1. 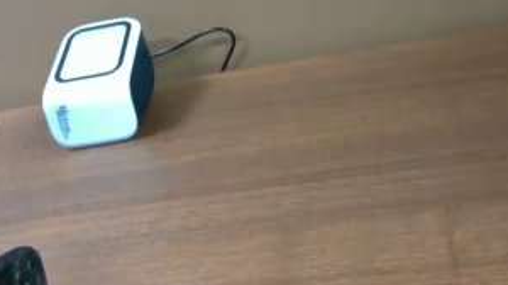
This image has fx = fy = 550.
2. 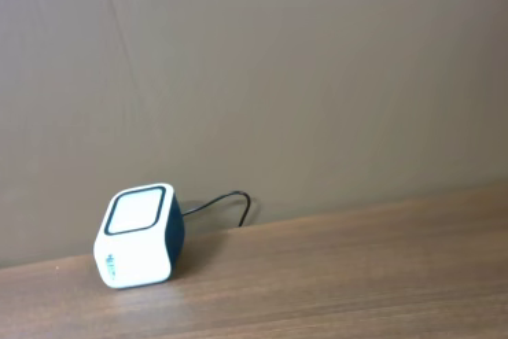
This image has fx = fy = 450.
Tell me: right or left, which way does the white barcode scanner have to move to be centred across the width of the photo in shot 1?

right

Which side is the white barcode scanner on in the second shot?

left

